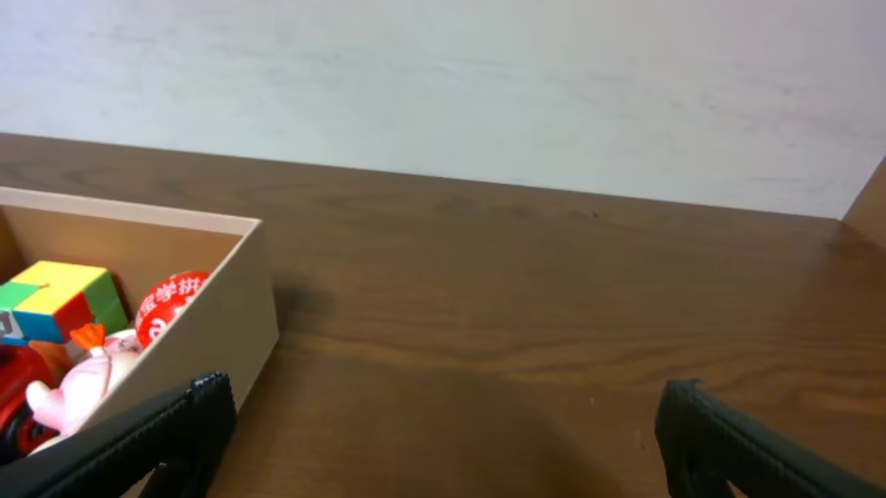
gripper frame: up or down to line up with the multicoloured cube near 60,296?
You'd move down.
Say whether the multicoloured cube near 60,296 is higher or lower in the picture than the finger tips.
The multicoloured cube near 60,296 is higher in the picture.
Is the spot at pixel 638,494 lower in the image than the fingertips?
Yes.
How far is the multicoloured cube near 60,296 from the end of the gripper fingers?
Around 305 mm, I'd say.
